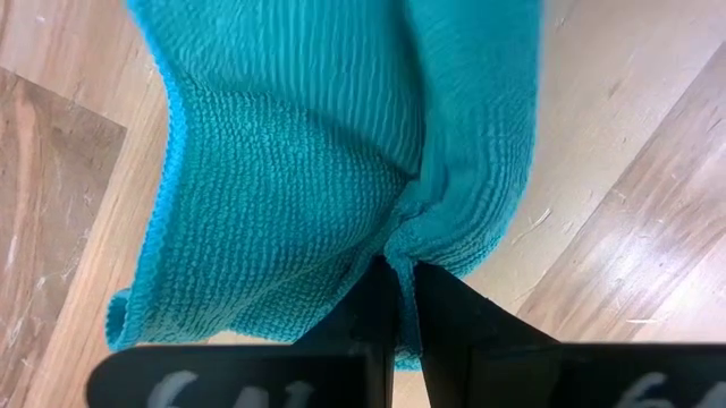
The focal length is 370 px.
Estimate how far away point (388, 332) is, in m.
0.065
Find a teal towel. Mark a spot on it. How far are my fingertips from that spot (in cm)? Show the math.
Where the fingertips would meet: pixel (400, 272), depth ≈ 11.0 cm
Teal towel: pixel (352, 102), depth ≈ 9.4 cm
Forward = object depth - fingertip depth = 9.4 - 11.0 = -1.6 cm
Right of the fingertips ≈ -1.4 cm
Down from the fingertips ≈ -4.6 cm
Total distance = √(forward² + right² + down²) = √((-1.6)² + (-1.4)² + (-4.6)²) = 5.1 cm
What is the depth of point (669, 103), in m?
0.098
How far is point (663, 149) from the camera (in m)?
0.103
